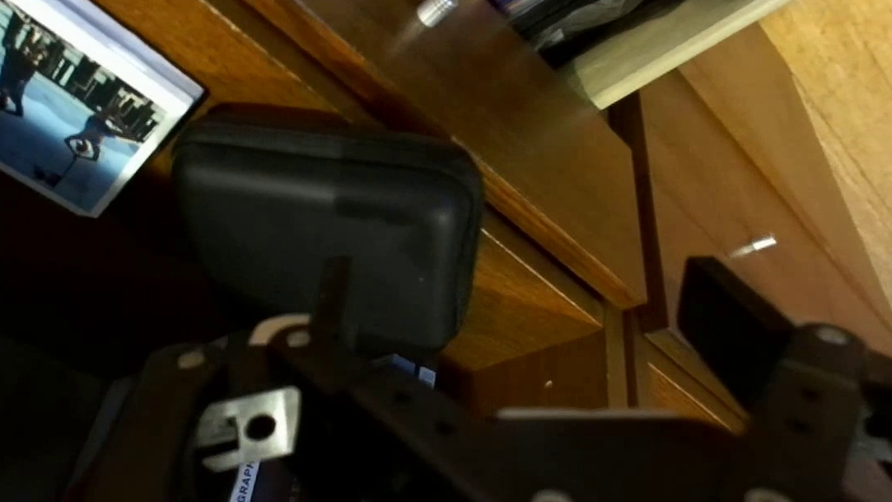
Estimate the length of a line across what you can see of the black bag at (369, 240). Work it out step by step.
Physical size ≈ 12.3 cm
Opposite edges: (183, 214), (475, 256)
Size in the image = √((475 − 183)² + (256 − 214)²) = 295 px
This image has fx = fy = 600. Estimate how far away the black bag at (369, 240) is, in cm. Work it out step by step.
Distance from the camera = focal length × physical size / size in the image = 600 × 12.3 / 295 = 25.0 cm
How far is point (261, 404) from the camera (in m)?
0.113
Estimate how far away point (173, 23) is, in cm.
23.5
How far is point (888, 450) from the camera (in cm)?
11.3
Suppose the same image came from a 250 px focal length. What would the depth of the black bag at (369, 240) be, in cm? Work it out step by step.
Distance from the camera = focal length × physical size / size in the image = 250 × 12.3 / 295 = 10.4 cm
